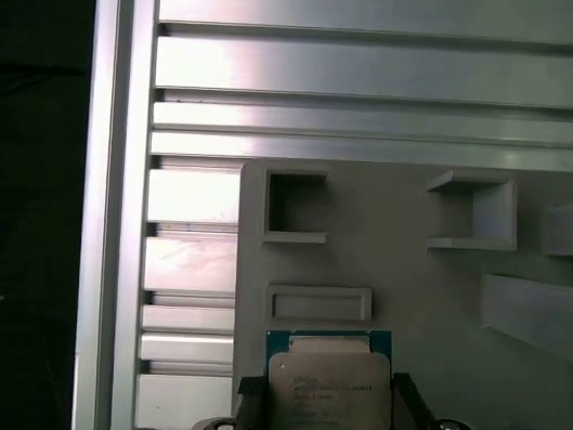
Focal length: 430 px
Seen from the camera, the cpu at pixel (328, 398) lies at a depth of 6 inches.
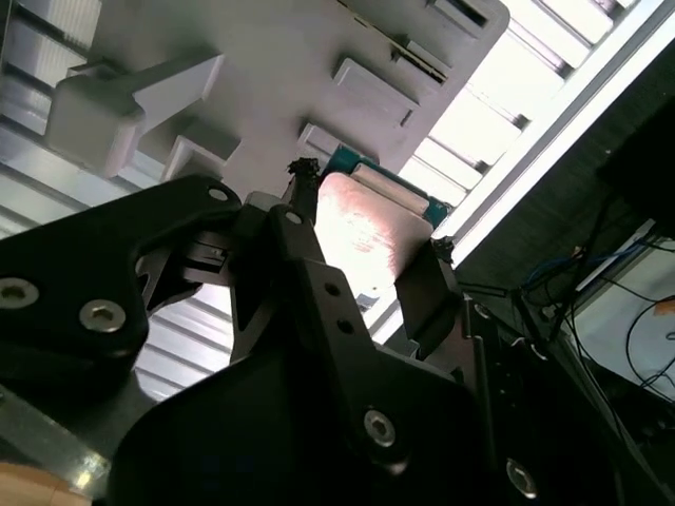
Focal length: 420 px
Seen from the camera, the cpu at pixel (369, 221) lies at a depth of 6 inches.
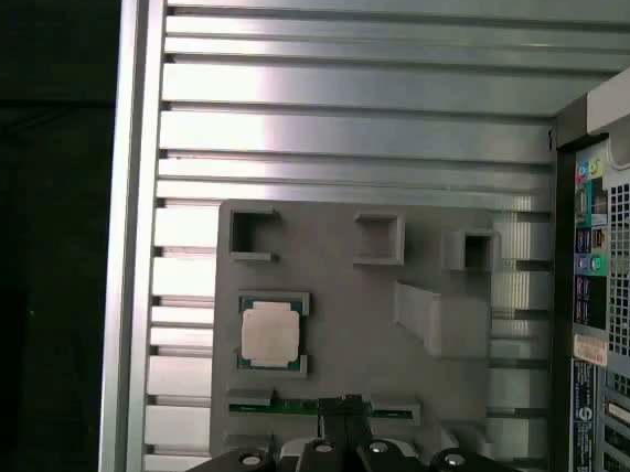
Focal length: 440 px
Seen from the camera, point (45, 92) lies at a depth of 47 inches.
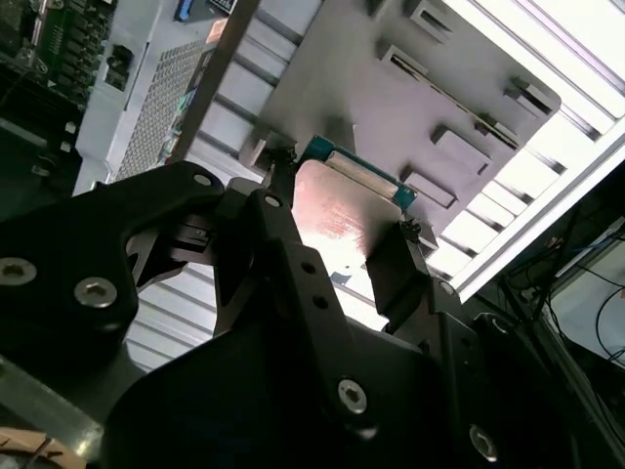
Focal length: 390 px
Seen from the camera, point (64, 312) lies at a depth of 2 inches.
